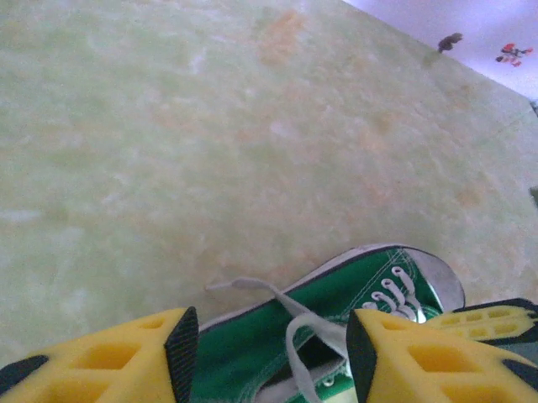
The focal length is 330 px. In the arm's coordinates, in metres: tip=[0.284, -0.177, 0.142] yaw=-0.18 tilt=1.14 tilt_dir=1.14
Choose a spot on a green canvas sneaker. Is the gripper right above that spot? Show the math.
Green canvas sneaker: at (277, 350)
Going straight down, the gripper lands at: (172, 355)
Offset right in the image: about 0.047 m
Offset up in the image: about 0.001 m
Image right, in the arm's axes = (cos(yaw), sin(yaw)) = (cos(-0.18), sin(-0.18)) = (0.984, -0.179)
Image up, in the arm's axes = (-sin(yaw), cos(yaw)) = (0.179, 0.984)
Move = offset right * image right + offset up * image up = 0.047 * (0.984, -0.179) + 0.001 * (0.179, 0.984) = (0.046, -0.007) m
New position = tip + move = (0.284, -0.177) + (0.046, -0.007) = (0.330, -0.184) m
Distance to move = sqrt(0.046^2 + (-0.007)^2) = 0.047 m
Lined up (within 0.02 m)? 0.047 >= 0.02, so no
